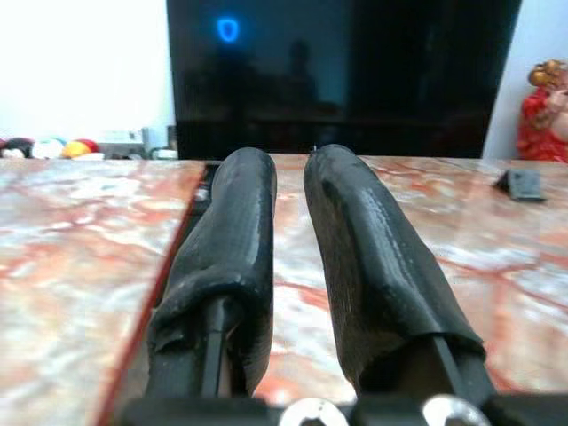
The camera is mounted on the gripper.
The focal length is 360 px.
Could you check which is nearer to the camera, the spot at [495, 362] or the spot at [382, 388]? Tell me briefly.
The spot at [382, 388] is closer.
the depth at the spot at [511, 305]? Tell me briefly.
It's roughly 37.1 centimetres from the lens.
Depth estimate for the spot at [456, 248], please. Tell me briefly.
The camera is 48.1 centimetres from the spot at [456, 248].
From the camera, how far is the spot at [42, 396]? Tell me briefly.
About 26.2 centimetres.
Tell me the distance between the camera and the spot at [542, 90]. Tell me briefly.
119.7 centimetres from the camera.
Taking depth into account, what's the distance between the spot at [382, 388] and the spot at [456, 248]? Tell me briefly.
Somewhere around 45.9 centimetres.
